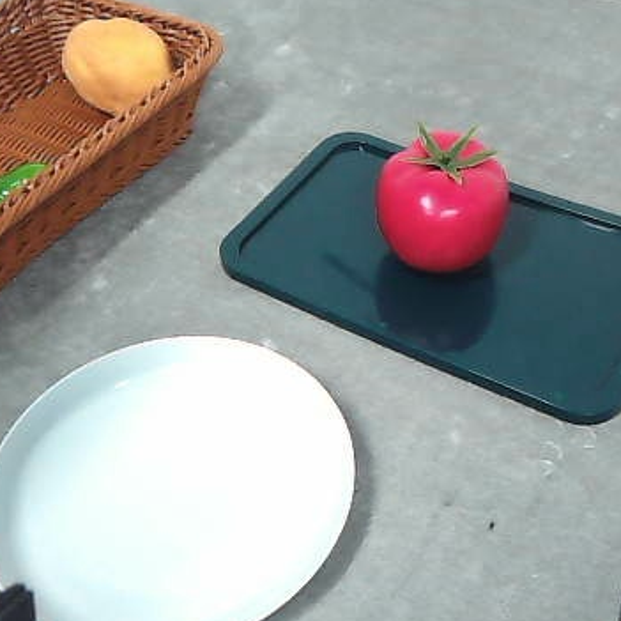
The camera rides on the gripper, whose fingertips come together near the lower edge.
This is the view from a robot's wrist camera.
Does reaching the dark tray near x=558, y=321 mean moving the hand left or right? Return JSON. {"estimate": "right"}
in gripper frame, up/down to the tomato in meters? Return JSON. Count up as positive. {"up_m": 0.030}
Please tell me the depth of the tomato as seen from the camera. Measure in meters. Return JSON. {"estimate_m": 0.443}
